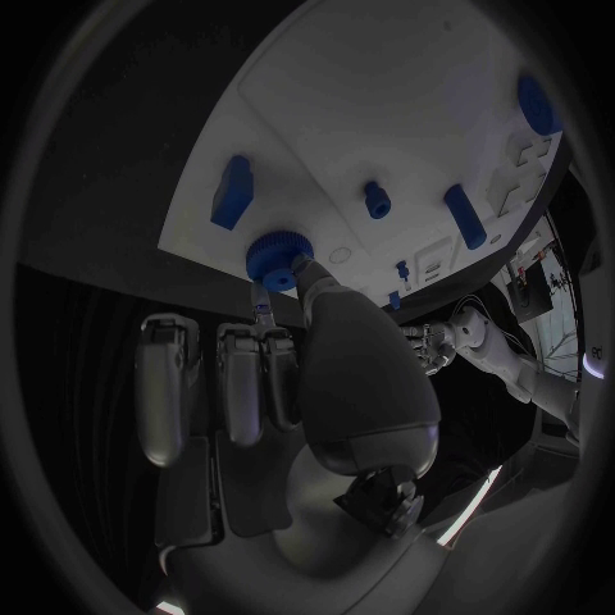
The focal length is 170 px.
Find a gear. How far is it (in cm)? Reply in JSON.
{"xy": [270, 255], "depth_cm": 12.8}
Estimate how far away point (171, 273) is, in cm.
13.9
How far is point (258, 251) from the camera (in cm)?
12.4
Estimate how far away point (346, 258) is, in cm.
17.6
